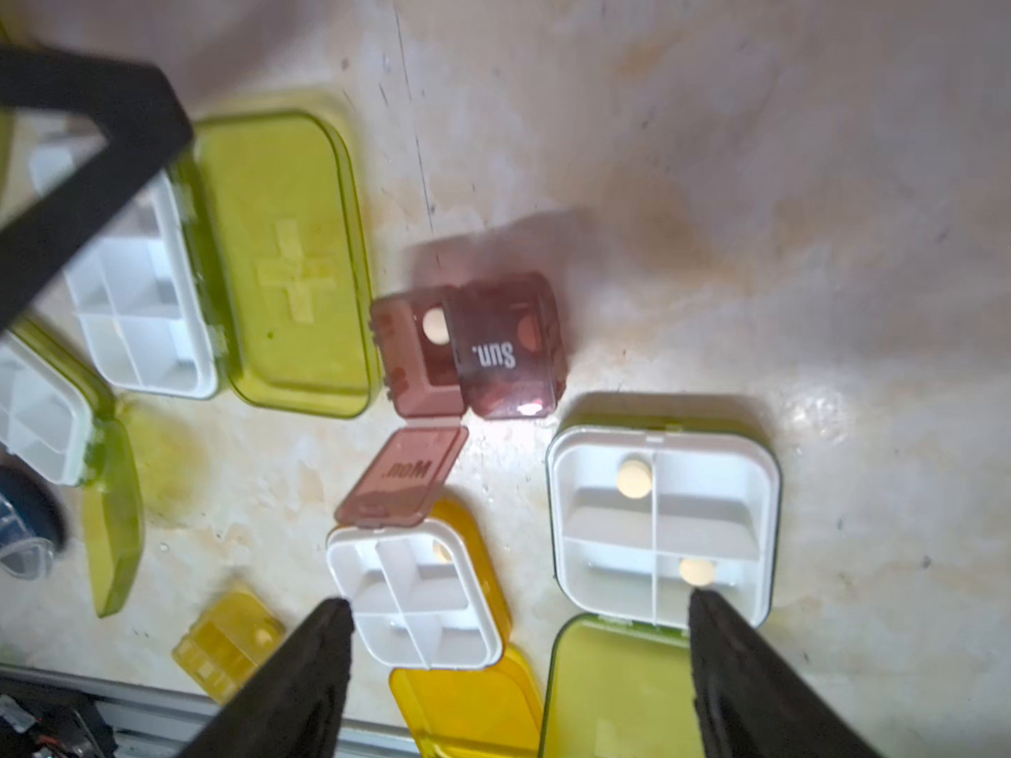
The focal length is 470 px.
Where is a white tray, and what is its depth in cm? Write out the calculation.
Position in the image: (660, 515)
Edges: (551, 522), (775, 535)
Apparent size = √((775 - 551)² + (535 - 522)²) = 224 px
True size ≈ 6.8 cm
Depth = focal length · true size / apparent size = 470 · 6.8 / 224 = 14.3 cm
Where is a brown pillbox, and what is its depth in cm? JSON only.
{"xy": [470, 351], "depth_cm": 14.1}
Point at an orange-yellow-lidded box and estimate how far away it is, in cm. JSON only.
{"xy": [420, 602], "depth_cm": 19.1}
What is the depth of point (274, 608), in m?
0.252
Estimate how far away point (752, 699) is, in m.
0.076
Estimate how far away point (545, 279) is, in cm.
15.1
